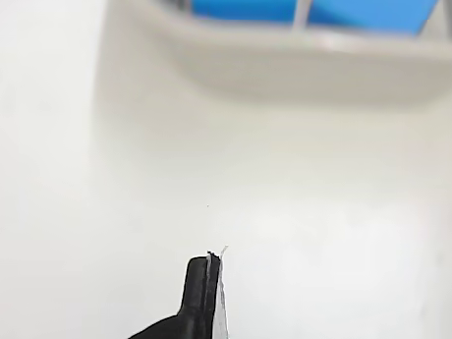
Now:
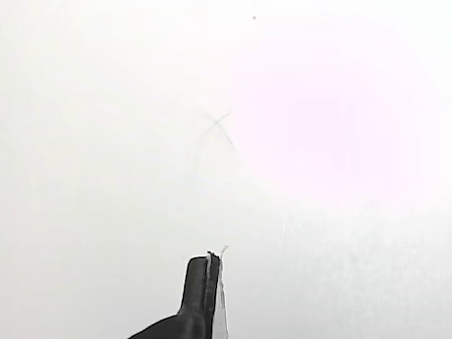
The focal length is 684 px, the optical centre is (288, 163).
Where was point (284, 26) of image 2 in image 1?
out of view
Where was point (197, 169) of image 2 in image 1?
out of view
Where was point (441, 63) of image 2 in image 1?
out of view
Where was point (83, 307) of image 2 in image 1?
out of view
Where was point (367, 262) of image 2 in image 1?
out of view
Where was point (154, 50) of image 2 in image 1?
out of view
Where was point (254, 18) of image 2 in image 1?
out of view
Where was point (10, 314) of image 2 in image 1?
out of view
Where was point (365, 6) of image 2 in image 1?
out of view
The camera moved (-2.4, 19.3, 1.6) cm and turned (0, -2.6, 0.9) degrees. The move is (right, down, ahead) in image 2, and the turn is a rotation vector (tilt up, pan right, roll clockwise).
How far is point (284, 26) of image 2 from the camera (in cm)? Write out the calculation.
Same point in image 1: out of view, so can't triangulate
Depth ≈ 25.1 cm
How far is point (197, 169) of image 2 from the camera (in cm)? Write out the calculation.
Same point in image 1: out of view, so can't triangulate
Depth ≈ 22.7 cm
